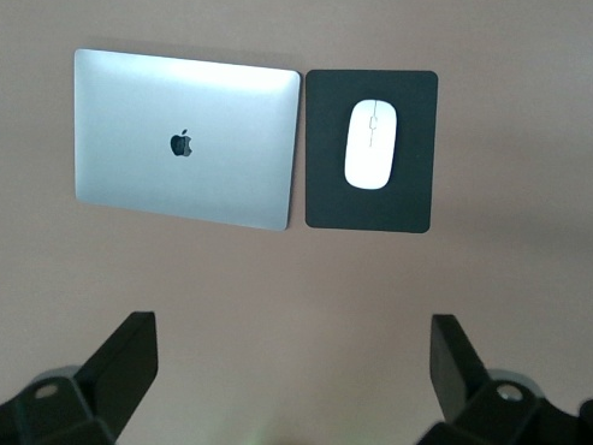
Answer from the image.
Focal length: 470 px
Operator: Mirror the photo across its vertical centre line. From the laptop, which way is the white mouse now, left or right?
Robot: Left.
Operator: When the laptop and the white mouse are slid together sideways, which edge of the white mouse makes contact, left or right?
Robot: Left.
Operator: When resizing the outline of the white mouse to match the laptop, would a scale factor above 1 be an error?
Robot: No.
